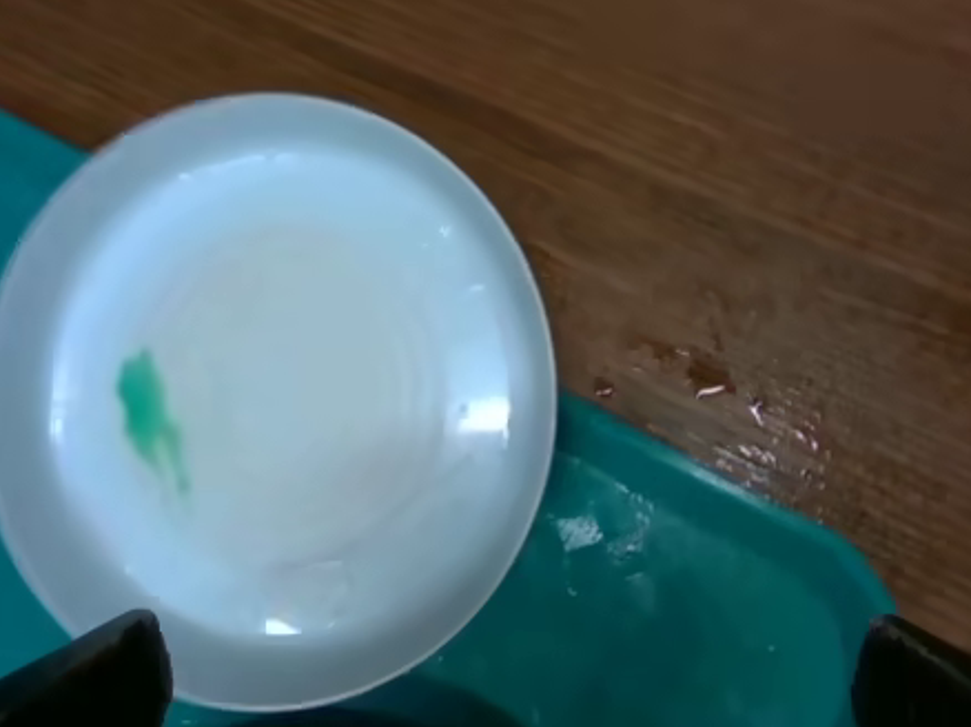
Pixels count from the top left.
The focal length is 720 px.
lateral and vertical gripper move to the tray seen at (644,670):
right 43 mm, then down 107 mm
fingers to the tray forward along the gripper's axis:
101 mm
